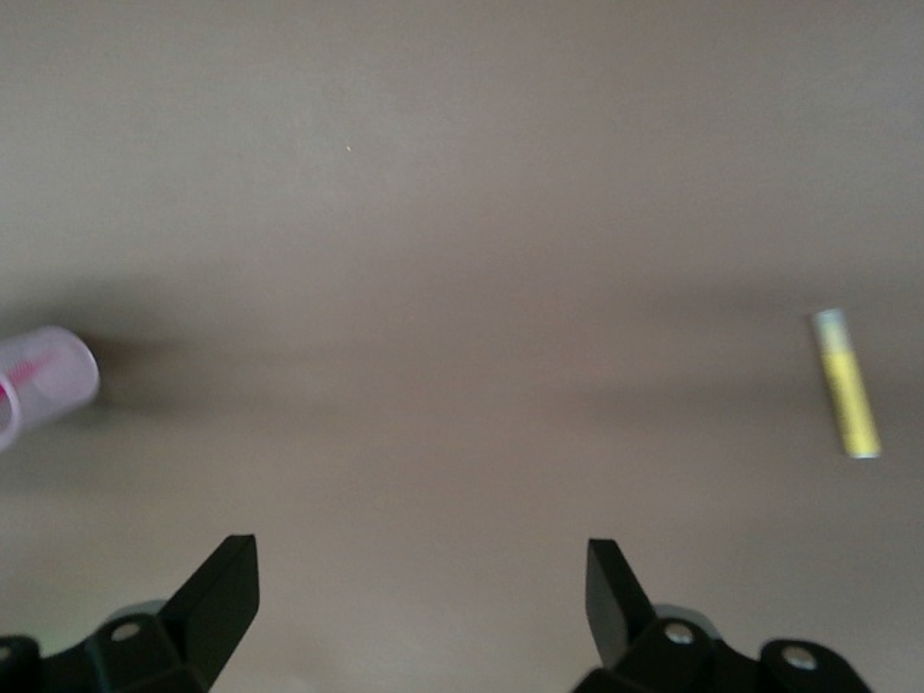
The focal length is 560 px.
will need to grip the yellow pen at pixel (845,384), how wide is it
I'd estimate 1.1in.
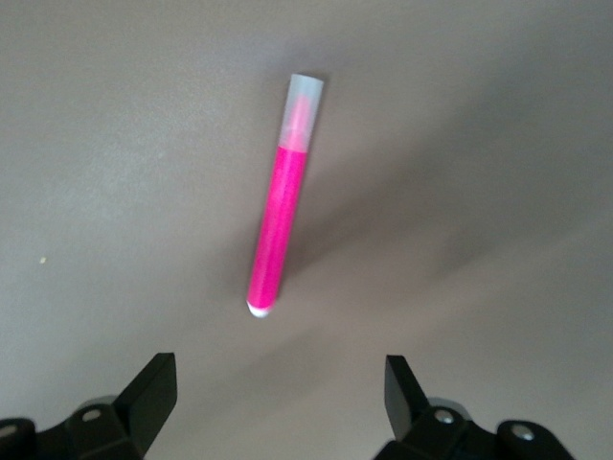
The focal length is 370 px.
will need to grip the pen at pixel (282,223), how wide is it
I'd estimate 0.6in.
